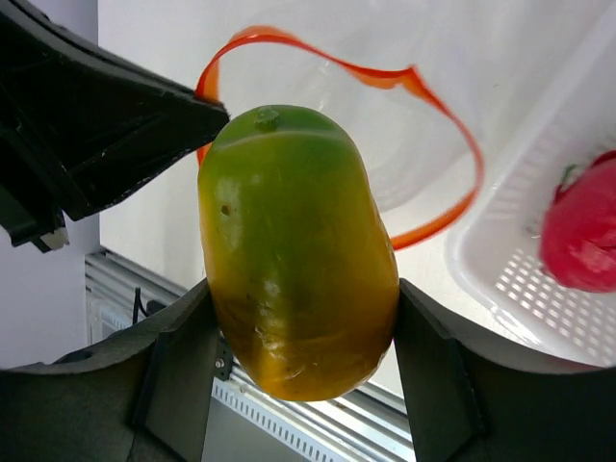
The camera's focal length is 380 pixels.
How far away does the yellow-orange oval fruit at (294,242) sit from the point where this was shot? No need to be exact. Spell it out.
Ten centimetres
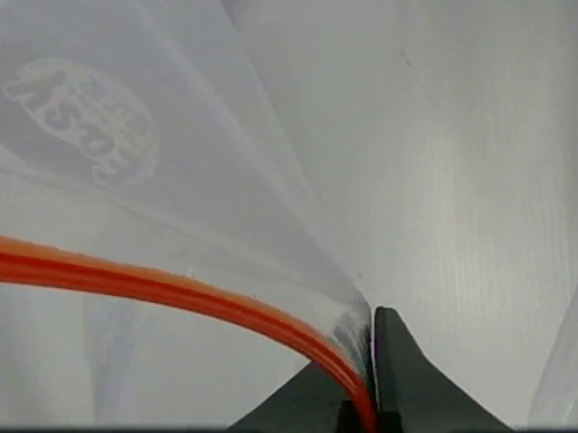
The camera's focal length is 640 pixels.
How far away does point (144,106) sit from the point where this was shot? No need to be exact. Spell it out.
Thirty-four centimetres
